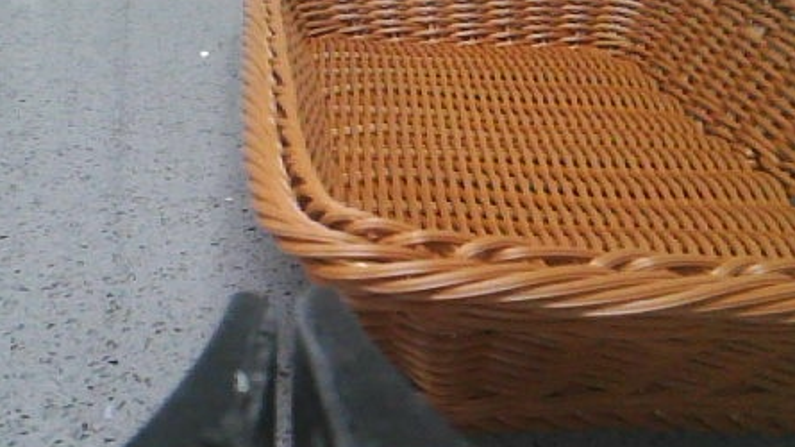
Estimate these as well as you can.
the brown basket at (558, 152) left-right relation to gripper:
right
the brown basket at (558, 152) axial distance ahead of gripper (cm):
23
